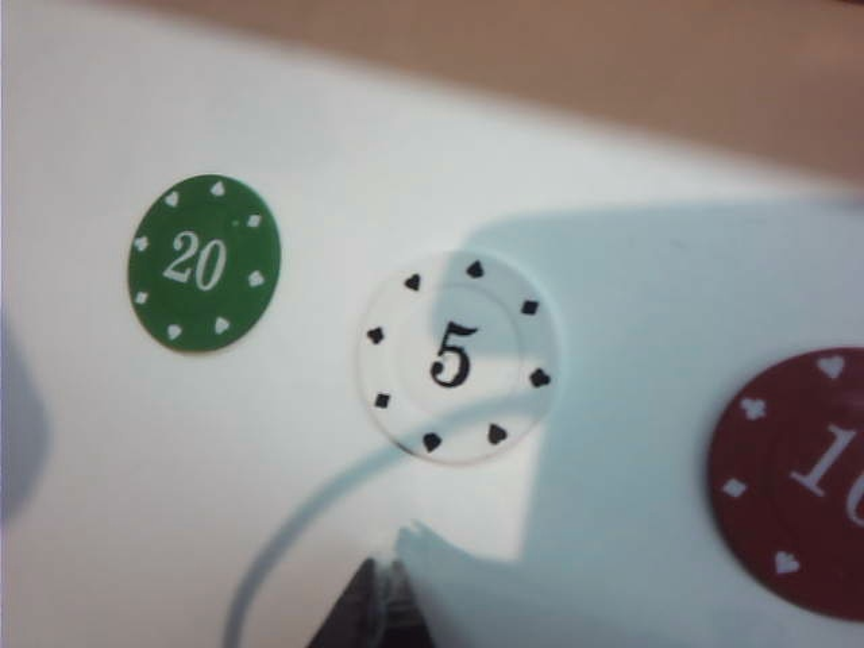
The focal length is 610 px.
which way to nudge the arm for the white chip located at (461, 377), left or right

Hmm, right.

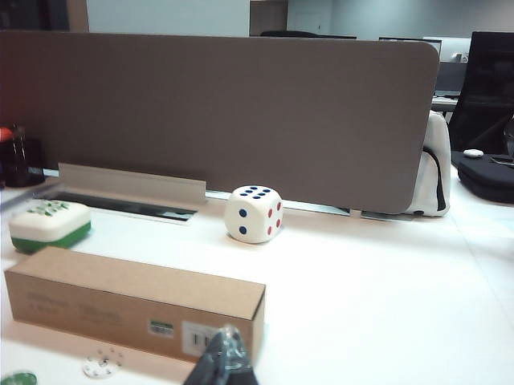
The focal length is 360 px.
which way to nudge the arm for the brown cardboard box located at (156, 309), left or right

Hmm, left.

